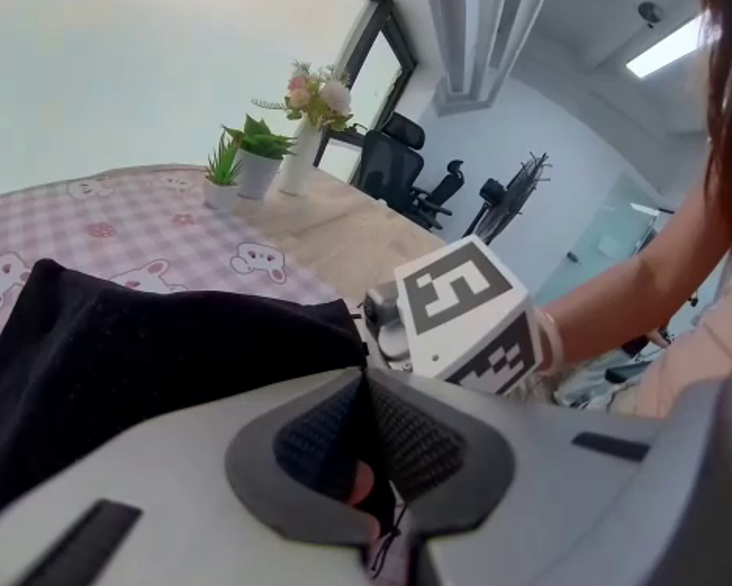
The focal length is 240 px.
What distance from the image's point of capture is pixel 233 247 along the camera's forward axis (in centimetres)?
31.5

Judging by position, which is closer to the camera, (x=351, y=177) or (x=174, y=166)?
(x=174, y=166)

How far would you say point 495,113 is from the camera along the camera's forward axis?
2.198m

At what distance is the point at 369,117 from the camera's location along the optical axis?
168.3 centimetres

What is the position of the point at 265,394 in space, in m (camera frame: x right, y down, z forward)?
(-0.037, 0.039, 0.083)

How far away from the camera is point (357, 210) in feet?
2.280

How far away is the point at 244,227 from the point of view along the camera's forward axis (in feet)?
1.187

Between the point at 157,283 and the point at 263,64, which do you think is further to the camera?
the point at 263,64

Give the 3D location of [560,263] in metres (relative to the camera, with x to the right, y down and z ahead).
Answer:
(2.606, -0.308, 2.636)

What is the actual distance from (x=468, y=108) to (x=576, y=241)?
2.242 meters

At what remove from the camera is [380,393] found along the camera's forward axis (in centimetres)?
10.1

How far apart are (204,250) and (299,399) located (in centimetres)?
29.2

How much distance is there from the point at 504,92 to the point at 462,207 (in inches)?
63.64

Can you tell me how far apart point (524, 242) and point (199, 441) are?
3.442 metres

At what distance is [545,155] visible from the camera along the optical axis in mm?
2006

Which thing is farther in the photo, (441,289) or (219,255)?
(219,255)

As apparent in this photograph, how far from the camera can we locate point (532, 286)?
288.8cm

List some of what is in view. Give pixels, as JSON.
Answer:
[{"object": "black cloth", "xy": [127, 355]}]
